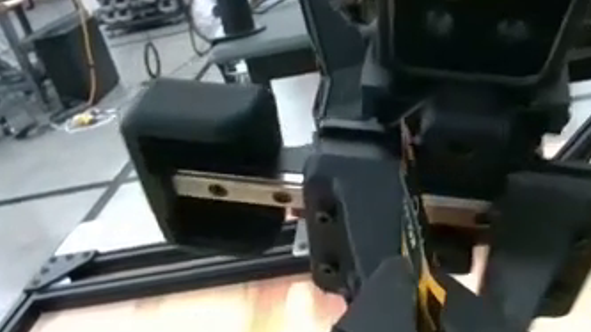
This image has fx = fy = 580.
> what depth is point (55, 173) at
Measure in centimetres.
344.2
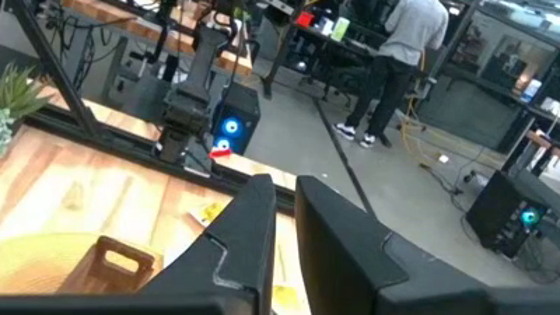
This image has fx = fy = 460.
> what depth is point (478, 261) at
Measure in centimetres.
303.8
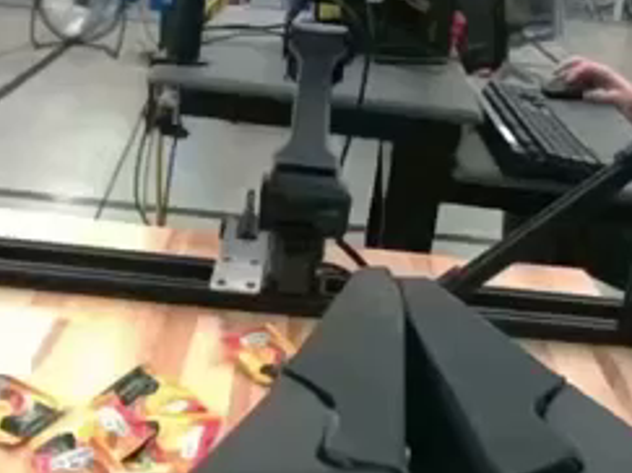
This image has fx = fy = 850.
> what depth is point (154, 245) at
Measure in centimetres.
78.0
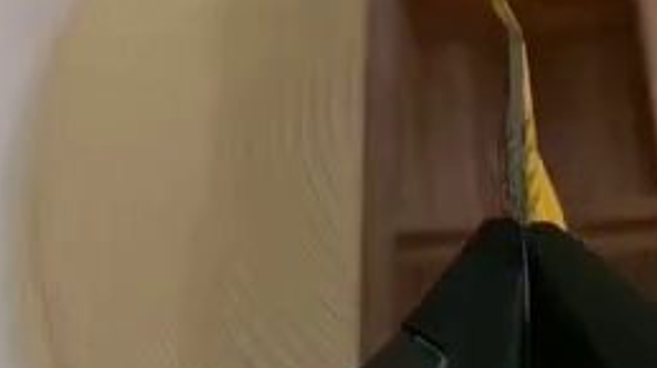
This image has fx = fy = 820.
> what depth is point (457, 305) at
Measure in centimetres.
7.9
